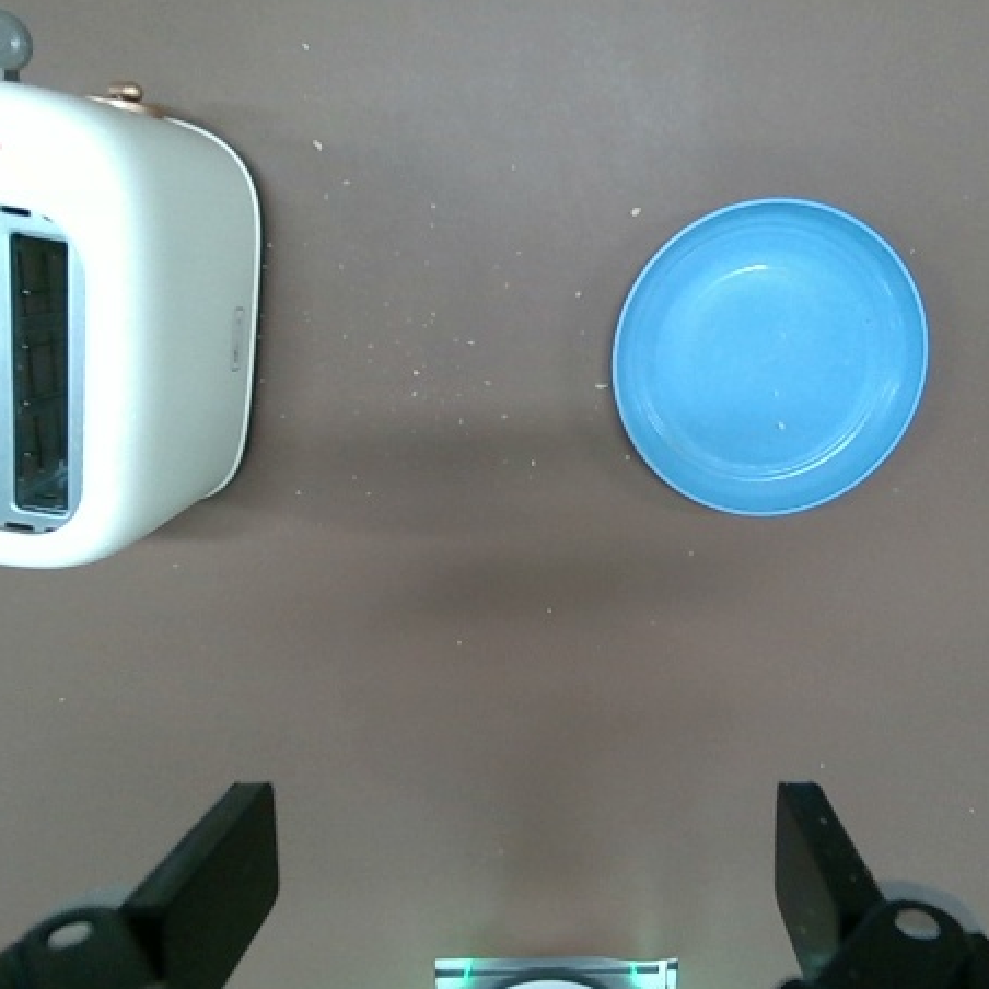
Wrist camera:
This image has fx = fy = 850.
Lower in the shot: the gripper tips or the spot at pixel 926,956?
The spot at pixel 926,956

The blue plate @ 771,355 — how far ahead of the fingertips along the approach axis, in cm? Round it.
Roughly 39cm

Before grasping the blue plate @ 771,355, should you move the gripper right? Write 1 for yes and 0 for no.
1

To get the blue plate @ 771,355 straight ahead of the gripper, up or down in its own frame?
Up

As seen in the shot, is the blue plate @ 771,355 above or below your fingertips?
Above

